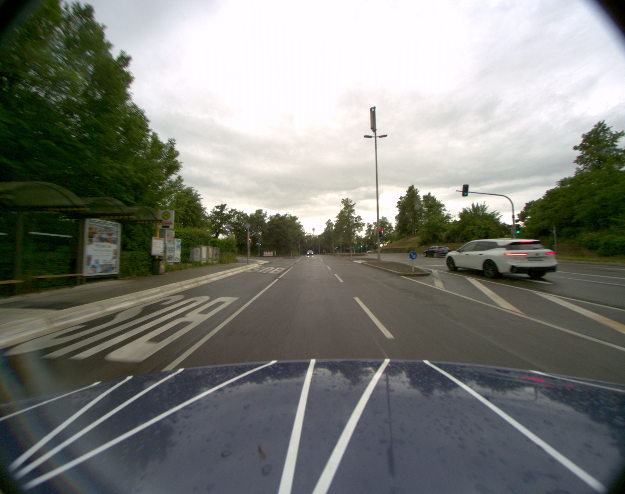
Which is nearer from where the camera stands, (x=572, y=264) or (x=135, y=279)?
(x=135, y=279)

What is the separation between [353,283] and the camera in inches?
387

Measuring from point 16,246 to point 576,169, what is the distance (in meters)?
53.5

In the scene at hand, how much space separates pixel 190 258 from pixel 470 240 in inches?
1382

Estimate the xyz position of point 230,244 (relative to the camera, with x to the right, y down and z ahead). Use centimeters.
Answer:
(-809, -52, 2134)

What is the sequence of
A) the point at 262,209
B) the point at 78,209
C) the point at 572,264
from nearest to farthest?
the point at 78,209
the point at 572,264
the point at 262,209

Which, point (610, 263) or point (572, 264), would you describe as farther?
point (572, 264)

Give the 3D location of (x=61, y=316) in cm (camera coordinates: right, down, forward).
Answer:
(-540, 143, 470)

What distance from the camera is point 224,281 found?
11.0 m

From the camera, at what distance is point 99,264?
7.91m

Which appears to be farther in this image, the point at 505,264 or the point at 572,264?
the point at 572,264

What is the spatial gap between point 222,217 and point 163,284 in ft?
129

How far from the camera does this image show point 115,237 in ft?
28.0

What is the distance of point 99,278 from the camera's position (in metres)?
7.91

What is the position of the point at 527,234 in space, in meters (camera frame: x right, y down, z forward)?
(25.67, -1.83, 26.36)

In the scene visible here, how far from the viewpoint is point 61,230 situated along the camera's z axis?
7.65 m

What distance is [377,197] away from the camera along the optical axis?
19771 millimetres

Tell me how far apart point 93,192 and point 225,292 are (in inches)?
210

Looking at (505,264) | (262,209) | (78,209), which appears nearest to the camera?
(78,209)

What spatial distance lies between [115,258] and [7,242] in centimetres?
252

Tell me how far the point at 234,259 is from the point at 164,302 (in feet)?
50.9

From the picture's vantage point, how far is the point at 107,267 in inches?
324

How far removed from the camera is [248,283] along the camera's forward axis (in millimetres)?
10392
